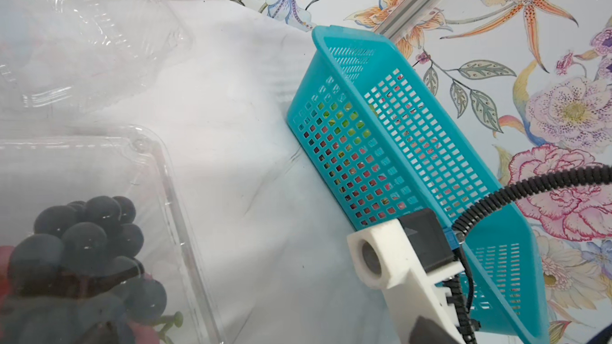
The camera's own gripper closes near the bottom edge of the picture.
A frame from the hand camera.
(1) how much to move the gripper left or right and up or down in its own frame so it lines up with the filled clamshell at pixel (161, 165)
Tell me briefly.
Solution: You'd move 0.086 m to the left and 0.023 m down.
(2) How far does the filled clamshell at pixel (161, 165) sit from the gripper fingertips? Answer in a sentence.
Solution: Measured at the fingertips, my distance to the filled clamshell at pixel (161, 165) is 0.182 m.
